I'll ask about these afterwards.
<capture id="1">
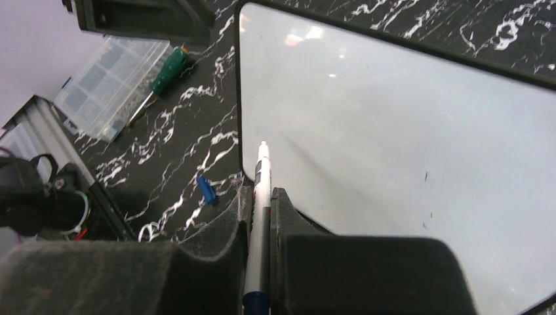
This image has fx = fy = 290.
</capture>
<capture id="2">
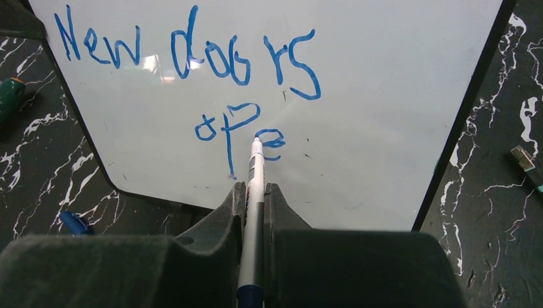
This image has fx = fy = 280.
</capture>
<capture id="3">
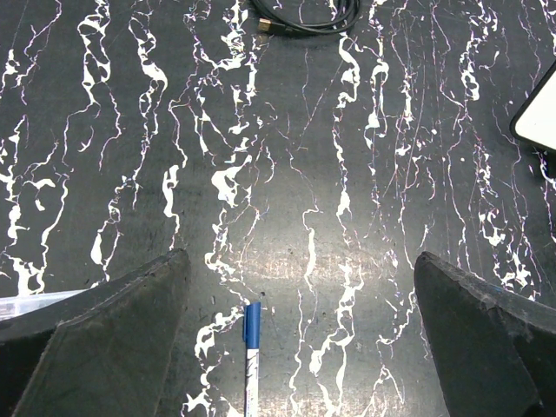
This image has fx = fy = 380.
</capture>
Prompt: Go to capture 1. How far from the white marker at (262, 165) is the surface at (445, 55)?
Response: About 12.3 centimetres

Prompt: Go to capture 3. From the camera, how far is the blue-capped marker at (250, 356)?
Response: About 33.8 centimetres

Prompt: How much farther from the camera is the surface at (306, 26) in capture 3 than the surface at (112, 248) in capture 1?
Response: 40.1 centimetres

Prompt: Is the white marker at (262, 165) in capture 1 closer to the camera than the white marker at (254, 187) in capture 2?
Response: No

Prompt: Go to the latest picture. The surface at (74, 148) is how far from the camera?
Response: About 36.5 centimetres

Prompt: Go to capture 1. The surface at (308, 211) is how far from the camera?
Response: About 31.6 centimetres

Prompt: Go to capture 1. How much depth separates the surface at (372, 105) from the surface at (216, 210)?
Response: About 18.0 centimetres

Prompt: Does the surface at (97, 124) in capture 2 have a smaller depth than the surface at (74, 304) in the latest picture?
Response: No

